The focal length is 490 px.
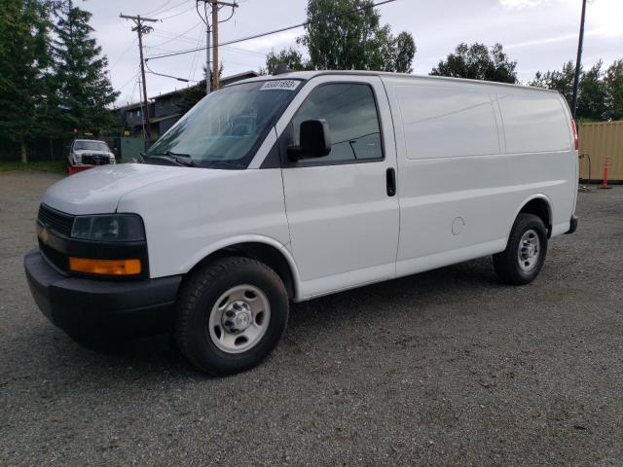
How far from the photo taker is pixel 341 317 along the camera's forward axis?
4512 millimetres

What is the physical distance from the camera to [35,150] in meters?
34.0

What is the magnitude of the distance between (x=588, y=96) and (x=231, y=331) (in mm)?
53061

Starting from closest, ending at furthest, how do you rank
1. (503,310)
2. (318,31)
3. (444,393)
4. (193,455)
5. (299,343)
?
1. (193,455)
2. (444,393)
3. (299,343)
4. (503,310)
5. (318,31)

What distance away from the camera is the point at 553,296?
5133mm

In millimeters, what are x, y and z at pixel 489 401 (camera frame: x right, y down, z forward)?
(1109, 1049, 3049)

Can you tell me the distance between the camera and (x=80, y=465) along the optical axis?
2441mm

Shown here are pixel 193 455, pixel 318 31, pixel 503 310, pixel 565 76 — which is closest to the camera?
pixel 193 455

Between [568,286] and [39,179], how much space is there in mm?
24991

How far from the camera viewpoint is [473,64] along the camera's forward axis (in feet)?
142

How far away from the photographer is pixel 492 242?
495 cm

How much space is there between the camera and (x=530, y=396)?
3.11 m

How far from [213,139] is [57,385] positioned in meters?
2.01

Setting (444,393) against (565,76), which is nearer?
(444,393)

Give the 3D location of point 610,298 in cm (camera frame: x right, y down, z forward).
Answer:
(310, 67, 505)

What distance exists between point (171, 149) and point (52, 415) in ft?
6.82

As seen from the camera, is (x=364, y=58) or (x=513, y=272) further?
(x=364, y=58)

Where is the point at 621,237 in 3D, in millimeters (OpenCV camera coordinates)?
(5225, 74, 8227)

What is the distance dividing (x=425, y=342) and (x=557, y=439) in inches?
53.1

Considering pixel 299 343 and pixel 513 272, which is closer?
pixel 299 343

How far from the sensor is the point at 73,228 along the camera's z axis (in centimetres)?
296

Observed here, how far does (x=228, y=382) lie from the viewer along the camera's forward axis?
327 centimetres

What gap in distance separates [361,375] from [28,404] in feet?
6.95
